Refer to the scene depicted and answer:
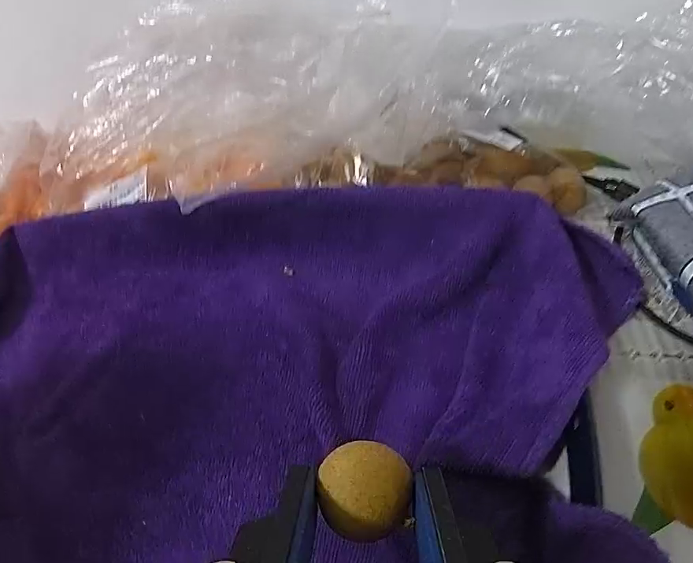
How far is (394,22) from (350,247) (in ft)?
0.402

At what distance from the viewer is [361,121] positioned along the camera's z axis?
234 millimetres

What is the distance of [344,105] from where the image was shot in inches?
9.40

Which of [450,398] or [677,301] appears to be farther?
[677,301]

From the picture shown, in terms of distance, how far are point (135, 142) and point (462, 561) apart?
0.291 metres

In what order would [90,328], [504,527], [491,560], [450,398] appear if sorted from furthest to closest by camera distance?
[90,328] → [450,398] → [504,527] → [491,560]

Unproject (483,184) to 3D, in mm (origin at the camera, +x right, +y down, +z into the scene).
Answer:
(68, -50, 235)

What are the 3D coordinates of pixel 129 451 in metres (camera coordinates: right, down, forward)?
(-0.086, 0.064, 0.168)

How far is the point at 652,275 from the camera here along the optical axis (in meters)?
0.205

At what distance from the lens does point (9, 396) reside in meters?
0.199

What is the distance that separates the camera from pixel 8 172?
28.0cm

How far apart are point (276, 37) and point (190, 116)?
0.069 m

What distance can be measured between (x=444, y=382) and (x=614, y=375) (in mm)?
71

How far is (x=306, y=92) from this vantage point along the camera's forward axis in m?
0.248

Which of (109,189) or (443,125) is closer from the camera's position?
(443,125)

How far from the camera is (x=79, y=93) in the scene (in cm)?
30.9

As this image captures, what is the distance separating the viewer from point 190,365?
0.645ft

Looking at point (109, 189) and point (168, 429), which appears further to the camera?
point (109, 189)

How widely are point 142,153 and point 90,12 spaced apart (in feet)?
0.444

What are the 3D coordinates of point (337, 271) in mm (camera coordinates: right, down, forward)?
(-4, -5, 224)

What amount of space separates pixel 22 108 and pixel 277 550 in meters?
0.421

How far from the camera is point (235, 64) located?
0.266 meters

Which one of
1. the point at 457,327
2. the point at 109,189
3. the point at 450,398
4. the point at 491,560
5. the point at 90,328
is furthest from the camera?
the point at 109,189
